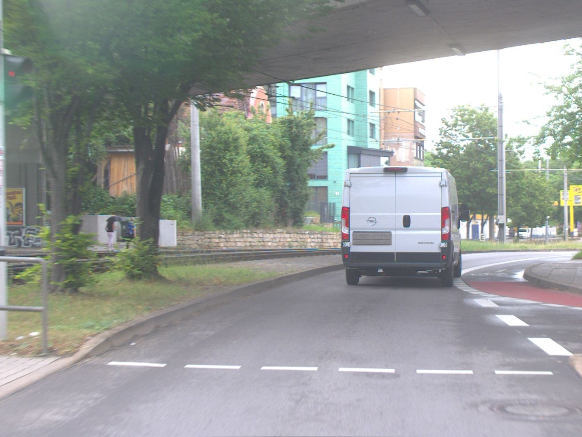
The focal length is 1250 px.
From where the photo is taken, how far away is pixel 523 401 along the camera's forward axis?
976cm

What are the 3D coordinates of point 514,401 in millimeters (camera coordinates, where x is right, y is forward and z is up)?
(1736, 9687, -1409)

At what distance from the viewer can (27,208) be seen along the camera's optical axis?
2349 inches

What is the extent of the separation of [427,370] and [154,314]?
14.9 ft

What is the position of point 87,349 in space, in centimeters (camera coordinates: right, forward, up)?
(-196, 1204, -125)

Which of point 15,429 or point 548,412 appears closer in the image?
point 15,429

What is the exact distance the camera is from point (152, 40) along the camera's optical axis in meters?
16.5

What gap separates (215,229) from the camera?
72.0 m

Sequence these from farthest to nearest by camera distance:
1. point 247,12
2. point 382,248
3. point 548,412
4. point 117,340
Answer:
point 382,248 → point 247,12 → point 117,340 → point 548,412

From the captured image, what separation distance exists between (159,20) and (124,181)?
6074 cm

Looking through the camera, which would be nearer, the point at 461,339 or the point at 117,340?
the point at 117,340

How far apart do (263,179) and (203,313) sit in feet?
198

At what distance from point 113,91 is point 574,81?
3264 centimetres

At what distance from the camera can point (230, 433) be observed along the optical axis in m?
8.29

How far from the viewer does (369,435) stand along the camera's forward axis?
8.29m

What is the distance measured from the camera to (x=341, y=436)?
8.21m

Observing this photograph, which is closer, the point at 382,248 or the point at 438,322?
the point at 438,322

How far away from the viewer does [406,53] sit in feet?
124

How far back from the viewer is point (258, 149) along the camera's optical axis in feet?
259

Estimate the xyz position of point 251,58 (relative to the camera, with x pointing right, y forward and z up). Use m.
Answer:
(-0.59, 18.77, 2.39)

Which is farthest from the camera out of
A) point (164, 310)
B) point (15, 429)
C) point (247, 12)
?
point (247, 12)

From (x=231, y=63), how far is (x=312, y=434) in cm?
982

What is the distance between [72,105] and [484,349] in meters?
6.25
